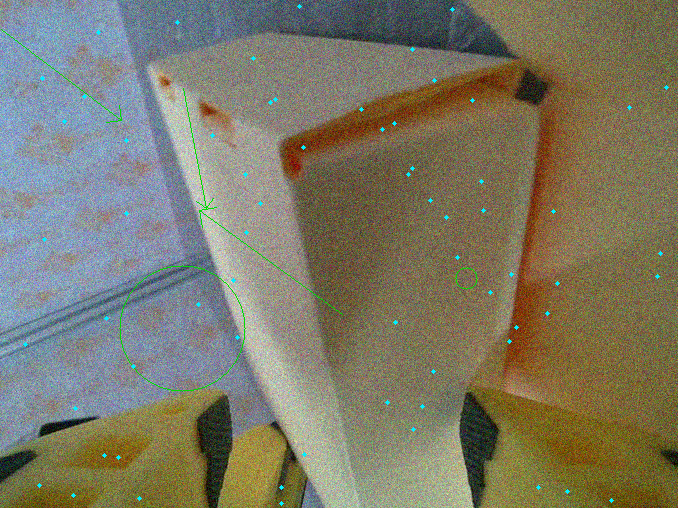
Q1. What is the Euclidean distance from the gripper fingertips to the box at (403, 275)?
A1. Estimated at 1.6 inches.

